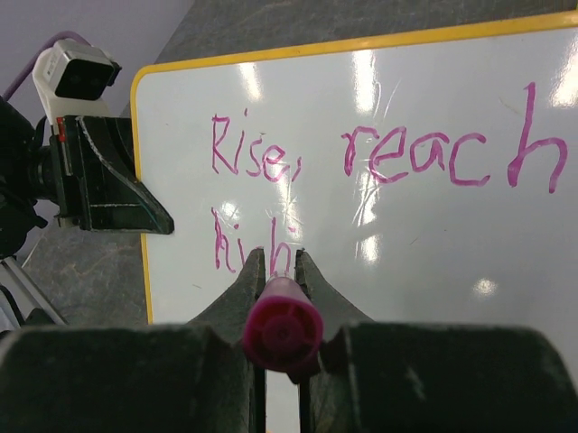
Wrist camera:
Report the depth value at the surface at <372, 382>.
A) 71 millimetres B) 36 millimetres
B
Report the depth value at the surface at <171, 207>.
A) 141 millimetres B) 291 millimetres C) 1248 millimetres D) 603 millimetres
B
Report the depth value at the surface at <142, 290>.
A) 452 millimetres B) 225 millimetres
A
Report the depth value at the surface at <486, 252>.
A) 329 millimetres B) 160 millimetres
B
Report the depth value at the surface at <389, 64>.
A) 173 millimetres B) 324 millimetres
A
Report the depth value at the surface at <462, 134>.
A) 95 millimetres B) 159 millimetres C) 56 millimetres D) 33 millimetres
B
